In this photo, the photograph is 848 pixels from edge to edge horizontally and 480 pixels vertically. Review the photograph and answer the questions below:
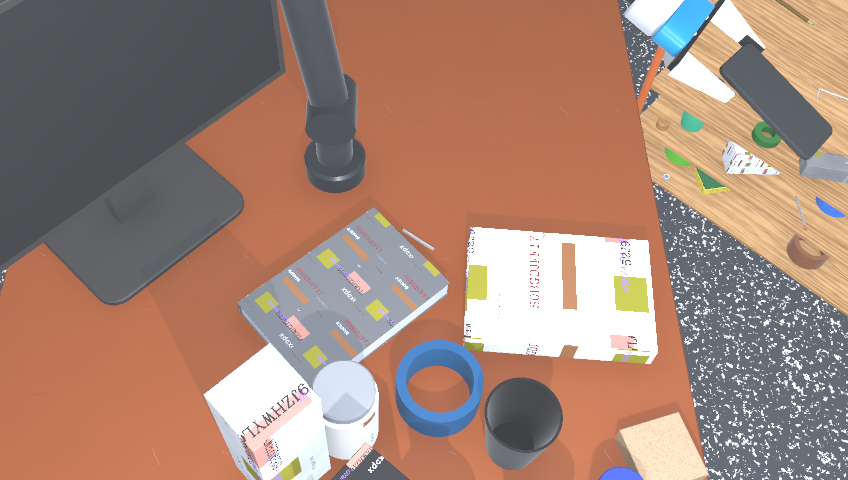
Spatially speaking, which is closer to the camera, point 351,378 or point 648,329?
point 351,378

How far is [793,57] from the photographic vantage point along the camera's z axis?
5.773ft

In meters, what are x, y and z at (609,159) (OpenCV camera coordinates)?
(0.256, -0.111, 1.188)

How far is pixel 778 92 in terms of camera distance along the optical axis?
100.9cm

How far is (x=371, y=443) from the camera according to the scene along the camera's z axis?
0.943 meters

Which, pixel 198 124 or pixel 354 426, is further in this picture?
pixel 198 124

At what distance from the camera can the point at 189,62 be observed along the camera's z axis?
3.218 feet

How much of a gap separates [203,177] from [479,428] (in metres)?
0.485

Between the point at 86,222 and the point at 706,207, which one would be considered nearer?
the point at 86,222

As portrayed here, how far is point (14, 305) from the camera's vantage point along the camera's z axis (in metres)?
1.031

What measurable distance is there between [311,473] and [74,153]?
0.428m

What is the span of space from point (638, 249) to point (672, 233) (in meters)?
1.207

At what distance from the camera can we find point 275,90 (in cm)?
122.6

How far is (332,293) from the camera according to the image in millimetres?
1027

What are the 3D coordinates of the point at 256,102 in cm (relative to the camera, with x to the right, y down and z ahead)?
(-23.6, -19.4, 121.3)

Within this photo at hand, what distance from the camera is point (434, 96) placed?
1234 mm

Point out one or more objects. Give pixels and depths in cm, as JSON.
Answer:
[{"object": "box", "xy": [271, 420], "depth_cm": 75.1}, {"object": "monitor", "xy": [118, 121], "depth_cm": 95.3}]

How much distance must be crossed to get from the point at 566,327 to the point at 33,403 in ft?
2.016
